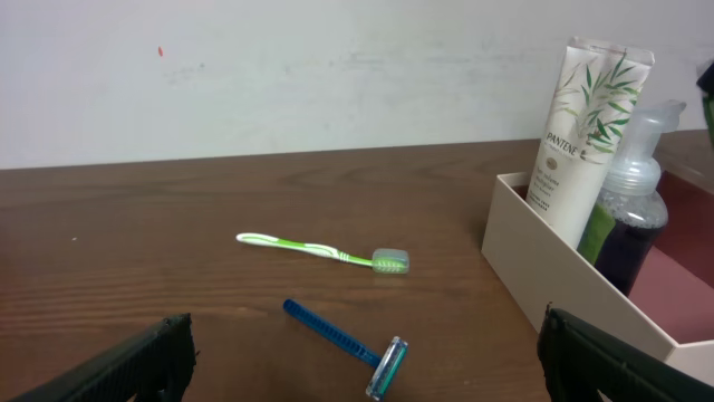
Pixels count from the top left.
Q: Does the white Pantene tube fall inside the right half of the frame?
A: yes
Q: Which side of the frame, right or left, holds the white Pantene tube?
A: right
